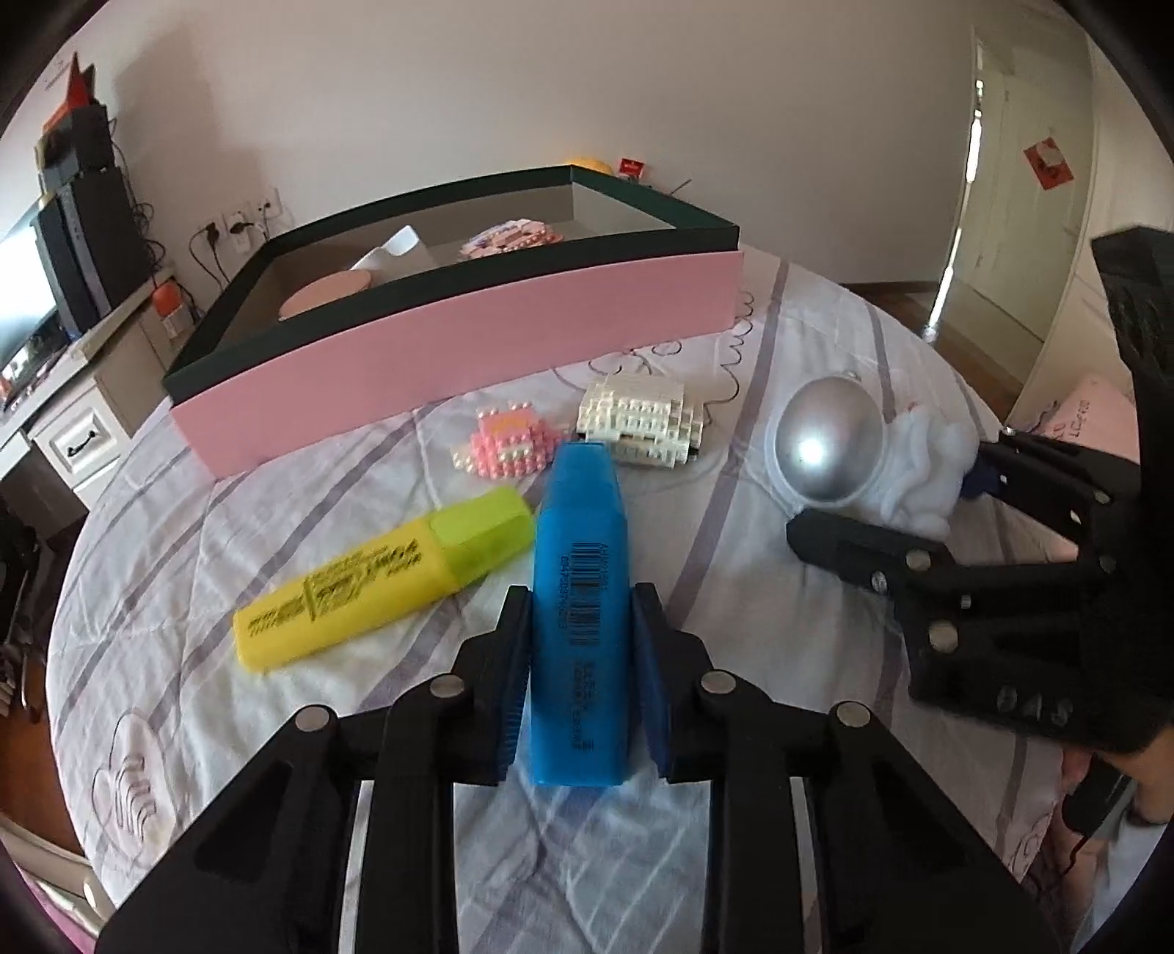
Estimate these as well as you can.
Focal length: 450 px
the blue highlighter distance from lens = 0.109 meters
pink box (x, y) = column 456, row 346
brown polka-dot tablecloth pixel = not visible
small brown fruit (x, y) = no small brown fruit visible
pink brick toy visible = yep
white brick toy pixel = column 643, row 423
